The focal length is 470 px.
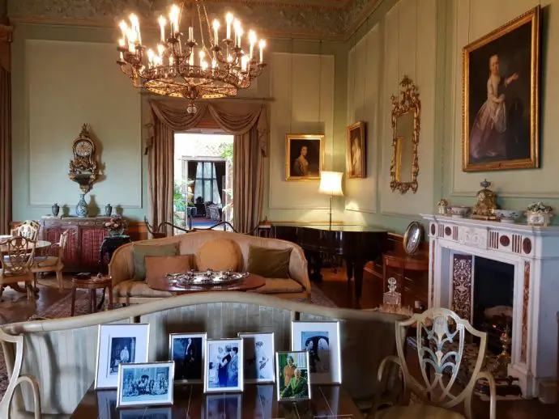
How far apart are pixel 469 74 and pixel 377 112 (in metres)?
2.40

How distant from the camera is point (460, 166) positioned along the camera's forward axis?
4.37m

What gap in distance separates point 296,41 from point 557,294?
20.1 feet

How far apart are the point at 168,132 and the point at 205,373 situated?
246 inches

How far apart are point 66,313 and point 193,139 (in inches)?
292

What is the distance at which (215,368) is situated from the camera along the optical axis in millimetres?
1744

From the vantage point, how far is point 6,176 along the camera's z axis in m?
7.29

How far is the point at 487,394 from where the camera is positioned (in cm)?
306

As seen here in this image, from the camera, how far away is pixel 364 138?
6891 mm

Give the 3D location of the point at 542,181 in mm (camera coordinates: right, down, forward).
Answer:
(1873, -199, 3334)

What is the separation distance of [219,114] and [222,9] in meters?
1.76

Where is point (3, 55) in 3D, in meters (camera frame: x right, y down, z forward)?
(-4.21, -2.35, 7.14)

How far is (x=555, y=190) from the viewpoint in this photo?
10.5 feet

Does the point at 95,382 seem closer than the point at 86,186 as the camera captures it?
Yes

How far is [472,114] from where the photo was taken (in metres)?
4.11

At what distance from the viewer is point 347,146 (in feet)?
25.6

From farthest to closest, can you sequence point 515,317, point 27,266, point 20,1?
point 20,1 → point 27,266 → point 515,317

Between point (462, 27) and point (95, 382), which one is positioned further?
point (462, 27)

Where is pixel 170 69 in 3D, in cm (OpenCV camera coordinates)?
(-90, -115, 386)

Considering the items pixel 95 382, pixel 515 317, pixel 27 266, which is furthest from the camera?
pixel 27 266

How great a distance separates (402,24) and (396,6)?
35cm

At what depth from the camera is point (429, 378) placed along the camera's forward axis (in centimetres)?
318

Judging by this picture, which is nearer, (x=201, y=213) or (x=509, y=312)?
(x=509, y=312)
